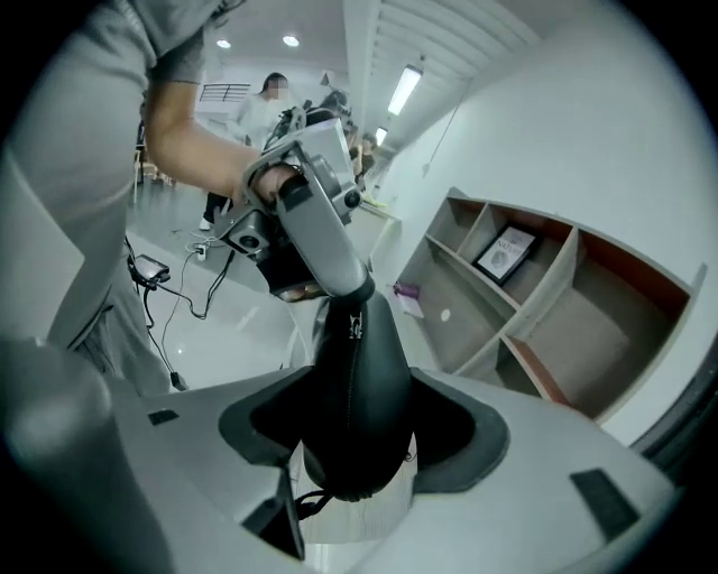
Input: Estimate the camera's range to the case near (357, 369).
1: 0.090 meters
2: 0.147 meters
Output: 1
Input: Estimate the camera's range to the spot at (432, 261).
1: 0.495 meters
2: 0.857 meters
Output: 2
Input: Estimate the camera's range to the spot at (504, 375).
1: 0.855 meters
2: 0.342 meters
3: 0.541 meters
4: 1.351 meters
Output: 2
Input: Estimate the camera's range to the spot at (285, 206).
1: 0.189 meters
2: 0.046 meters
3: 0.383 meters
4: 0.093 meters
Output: 4
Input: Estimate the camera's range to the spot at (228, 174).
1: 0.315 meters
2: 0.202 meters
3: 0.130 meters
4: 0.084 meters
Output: 3
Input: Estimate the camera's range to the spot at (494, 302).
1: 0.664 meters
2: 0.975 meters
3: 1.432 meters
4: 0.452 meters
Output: 4
